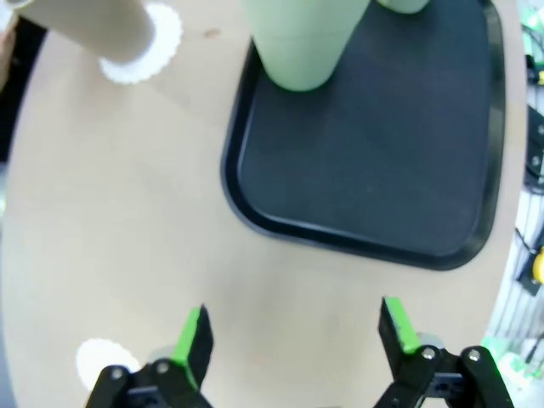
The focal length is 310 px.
**Question:** Say the depth of the spot at (281, 306). Use millimeters. No need to be exact.
**Answer:** Around 275 mm.

**Question:** What's the camera depth reading for the spot at (265, 232) (millimeters)? No need to be exact.
**Answer:** About 268 mm from the camera.

**Question:** Guess how far the spot at (402, 21) is from the lens. Use millimeters. No need to be exact.
**Answer:** Estimated at 259 mm.

**Question:** What's the depth of the spot at (253, 216) in this frame (millimeters)? No need to be exact.
**Answer:** About 269 mm from the camera.

**Question:** Estimate, in the real 3D scene, the distance from the spot at (281, 306) to the spot at (384, 230). Use millimeters. No need to be exact.
**Answer:** Close to 116 mm.

